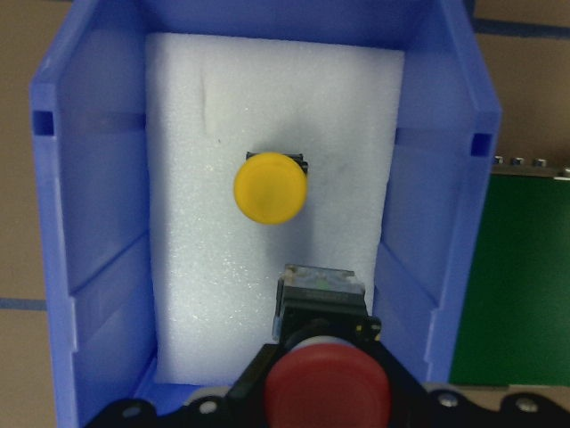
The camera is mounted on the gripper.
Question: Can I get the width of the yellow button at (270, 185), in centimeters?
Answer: 4 cm

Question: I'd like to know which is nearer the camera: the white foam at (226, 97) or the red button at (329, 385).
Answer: the red button

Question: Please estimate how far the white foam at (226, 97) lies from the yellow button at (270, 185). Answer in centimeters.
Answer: 11 cm

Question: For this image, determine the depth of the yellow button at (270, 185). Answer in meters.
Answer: 0.21 m

